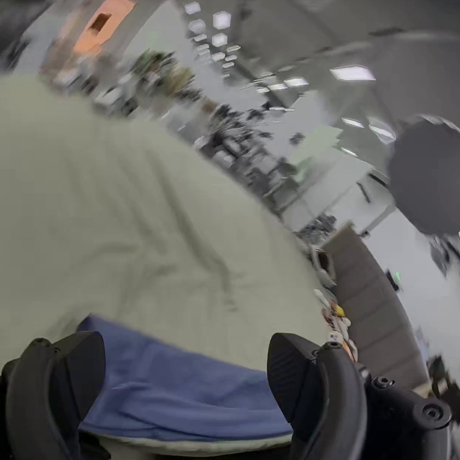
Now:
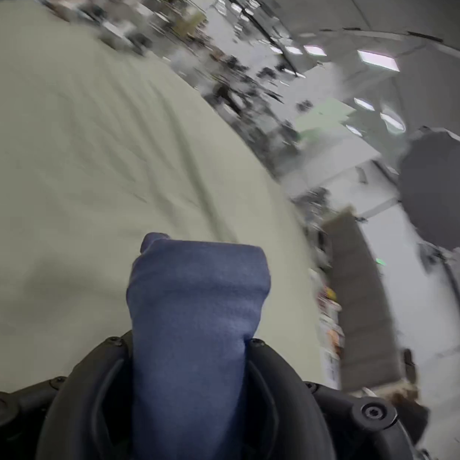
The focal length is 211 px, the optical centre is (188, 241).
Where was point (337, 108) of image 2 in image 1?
[326, 133]
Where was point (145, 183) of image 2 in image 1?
[128, 213]
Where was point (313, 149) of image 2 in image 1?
[310, 178]
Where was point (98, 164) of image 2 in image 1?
[89, 199]
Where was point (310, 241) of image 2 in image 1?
[314, 264]
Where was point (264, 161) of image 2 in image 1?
[265, 199]
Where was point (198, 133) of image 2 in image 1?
[183, 175]
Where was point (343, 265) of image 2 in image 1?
[348, 281]
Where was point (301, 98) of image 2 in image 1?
[293, 132]
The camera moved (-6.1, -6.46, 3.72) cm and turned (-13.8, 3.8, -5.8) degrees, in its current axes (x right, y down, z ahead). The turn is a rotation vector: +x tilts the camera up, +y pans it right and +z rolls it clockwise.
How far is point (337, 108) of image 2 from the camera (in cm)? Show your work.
Same point in image 1: (326, 133)
Lens distortion: too large to triangulate
Depth by eye ≈ 294.9 cm
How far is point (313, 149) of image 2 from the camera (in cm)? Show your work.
Same point in image 1: (310, 178)
Lens distortion: too large to triangulate
Depth by eye ≈ 327.2 cm
